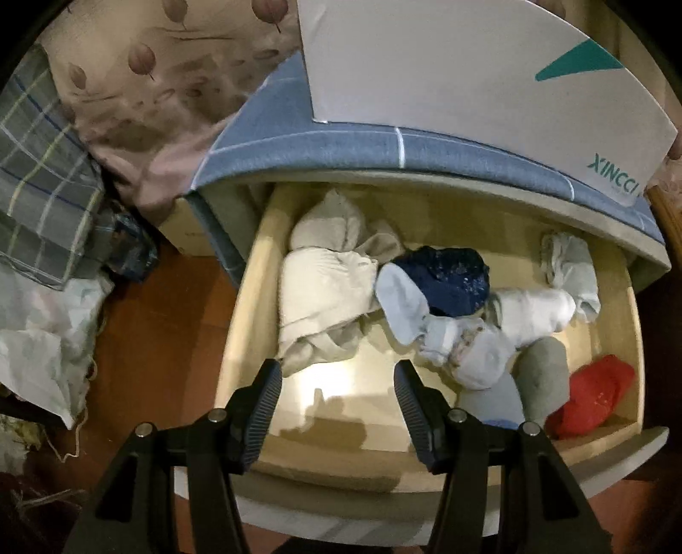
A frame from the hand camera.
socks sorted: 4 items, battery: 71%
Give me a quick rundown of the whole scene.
A wooden drawer is pulled open with rolled and bunched-up fabric items inside, in beige, navy, white, grey and red. A blue cloth covers the top of the furniture, with a white XINCCI box sitting on it. Black gripper fingers reach in from the bottom, and there's a plaid cloth and a white plastic bag off to the left.

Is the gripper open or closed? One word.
Open

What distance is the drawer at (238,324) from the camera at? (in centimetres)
16.4 cm

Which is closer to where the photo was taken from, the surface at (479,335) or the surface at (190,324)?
the surface at (479,335)

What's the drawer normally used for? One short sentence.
It's used to store things like clothes and small household items.

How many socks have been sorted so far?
4 items

